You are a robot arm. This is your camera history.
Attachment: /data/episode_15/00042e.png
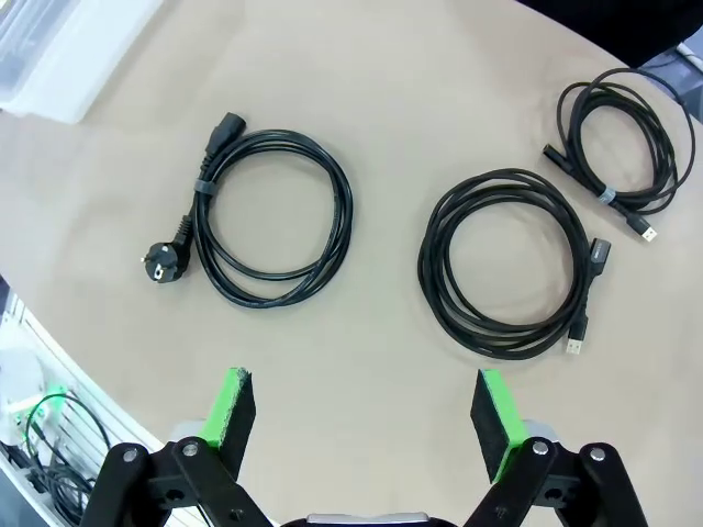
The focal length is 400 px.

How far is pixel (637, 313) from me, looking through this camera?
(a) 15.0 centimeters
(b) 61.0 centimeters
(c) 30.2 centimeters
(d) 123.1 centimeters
(c) 30.2 centimeters
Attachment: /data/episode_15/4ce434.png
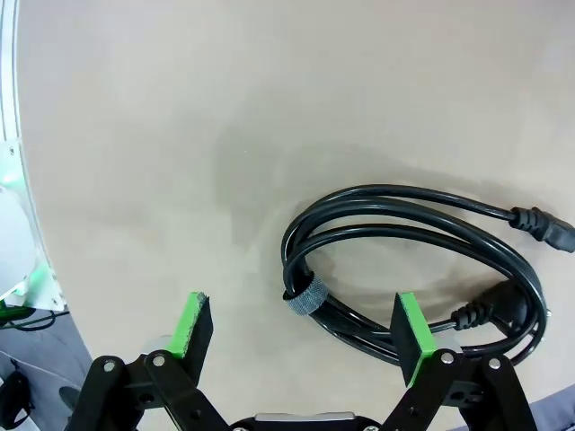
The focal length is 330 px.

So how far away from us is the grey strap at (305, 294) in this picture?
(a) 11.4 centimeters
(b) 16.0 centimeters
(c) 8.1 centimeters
(b) 16.0 centimeters
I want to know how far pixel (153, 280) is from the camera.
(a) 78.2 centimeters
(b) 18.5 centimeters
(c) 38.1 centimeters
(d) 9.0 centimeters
(b) 18.5 centimeters
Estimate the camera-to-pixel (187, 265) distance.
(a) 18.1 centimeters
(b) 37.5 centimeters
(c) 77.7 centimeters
(a) 18.1 centimeters
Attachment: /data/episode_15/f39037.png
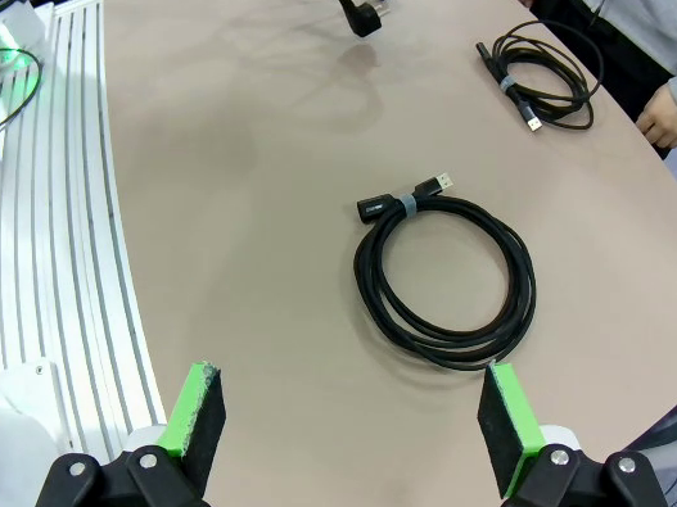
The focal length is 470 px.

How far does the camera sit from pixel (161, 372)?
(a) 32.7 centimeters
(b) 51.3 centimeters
(a) 32.7 centimeters
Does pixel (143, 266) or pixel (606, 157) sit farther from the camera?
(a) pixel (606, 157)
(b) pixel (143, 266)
(a) pixel (606, 157)
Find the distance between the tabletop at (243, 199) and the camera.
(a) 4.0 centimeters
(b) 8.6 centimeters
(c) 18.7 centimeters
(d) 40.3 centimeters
(d) 40.3 centimeters
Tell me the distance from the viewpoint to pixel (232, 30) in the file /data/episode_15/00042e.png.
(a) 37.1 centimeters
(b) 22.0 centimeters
(a) 37.1 centimeters
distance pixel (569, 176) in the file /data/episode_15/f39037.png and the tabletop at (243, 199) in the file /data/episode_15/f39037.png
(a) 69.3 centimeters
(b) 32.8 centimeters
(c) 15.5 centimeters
(b) 32.8 centimeters
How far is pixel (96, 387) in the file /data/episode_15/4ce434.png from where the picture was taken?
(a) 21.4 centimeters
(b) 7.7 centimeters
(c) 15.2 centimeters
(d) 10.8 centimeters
(b) 7.7 centimeters
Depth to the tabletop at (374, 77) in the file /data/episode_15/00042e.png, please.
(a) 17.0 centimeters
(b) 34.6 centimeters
(b) 34.6 centimeters
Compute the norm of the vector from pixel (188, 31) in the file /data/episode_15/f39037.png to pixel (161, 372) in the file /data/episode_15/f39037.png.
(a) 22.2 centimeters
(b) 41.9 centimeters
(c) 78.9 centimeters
(b) 41.9 centimeters
